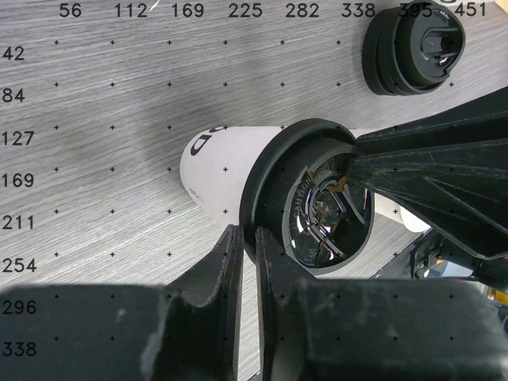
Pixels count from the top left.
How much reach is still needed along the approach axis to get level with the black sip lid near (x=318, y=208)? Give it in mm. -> Around 11 mm
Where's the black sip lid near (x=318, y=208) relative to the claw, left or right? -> Right
